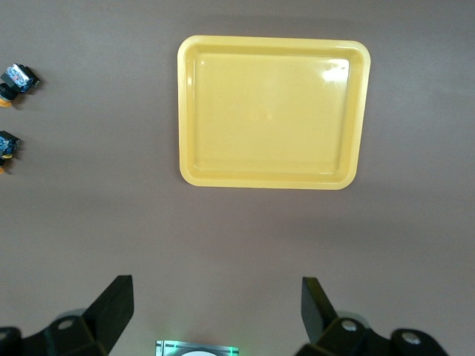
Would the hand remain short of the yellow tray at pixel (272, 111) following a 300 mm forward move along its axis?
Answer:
yes
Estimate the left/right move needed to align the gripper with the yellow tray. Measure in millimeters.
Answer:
right: 77 mm
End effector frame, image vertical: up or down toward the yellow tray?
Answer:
up
